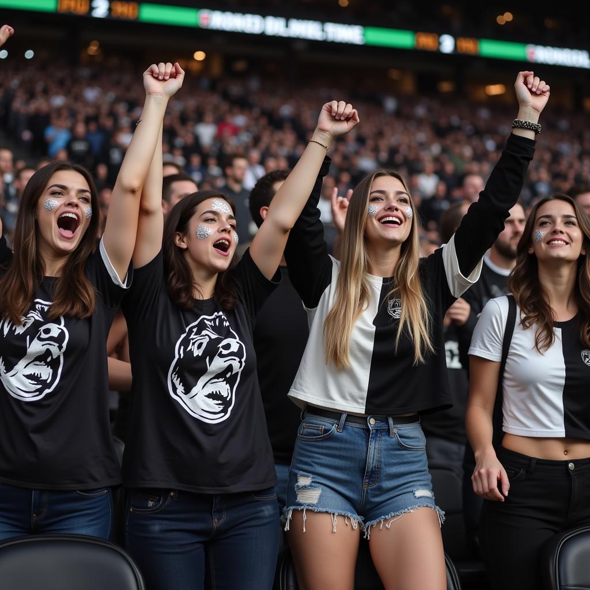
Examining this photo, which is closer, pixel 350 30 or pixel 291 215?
pixel 291 215

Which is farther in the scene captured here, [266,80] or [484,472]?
[266,80]

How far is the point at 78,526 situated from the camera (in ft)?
7.56

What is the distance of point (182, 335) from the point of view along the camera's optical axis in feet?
8.02

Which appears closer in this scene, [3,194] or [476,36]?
[3,194]

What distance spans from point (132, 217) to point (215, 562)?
1071 millimetres

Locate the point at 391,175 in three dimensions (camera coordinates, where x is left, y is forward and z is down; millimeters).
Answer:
(-350, 2867, -433)

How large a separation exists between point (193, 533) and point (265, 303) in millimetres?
1023

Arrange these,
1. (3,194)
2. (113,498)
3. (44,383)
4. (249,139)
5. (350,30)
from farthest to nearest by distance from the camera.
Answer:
(350,30) > (249,139) > (3,194) > (113,498) > (44,383)

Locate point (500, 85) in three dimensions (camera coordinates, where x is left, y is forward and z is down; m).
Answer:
(-7.37, 28.30, -7.49)

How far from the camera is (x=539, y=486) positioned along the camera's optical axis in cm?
263

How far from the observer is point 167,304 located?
2.52 m

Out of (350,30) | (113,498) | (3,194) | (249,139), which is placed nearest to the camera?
(113,498)

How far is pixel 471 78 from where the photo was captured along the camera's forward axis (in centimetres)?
2808

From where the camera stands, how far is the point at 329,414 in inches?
102

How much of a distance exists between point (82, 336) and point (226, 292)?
0.49m

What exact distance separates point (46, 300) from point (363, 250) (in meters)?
1.07

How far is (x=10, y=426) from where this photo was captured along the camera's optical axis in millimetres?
2301

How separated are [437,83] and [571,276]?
24.6 meters

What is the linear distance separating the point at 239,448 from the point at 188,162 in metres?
11.0

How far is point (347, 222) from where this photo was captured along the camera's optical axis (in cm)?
281

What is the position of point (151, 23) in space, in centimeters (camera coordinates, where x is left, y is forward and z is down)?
(336, 1858, -636)

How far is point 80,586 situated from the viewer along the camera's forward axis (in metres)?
2.11
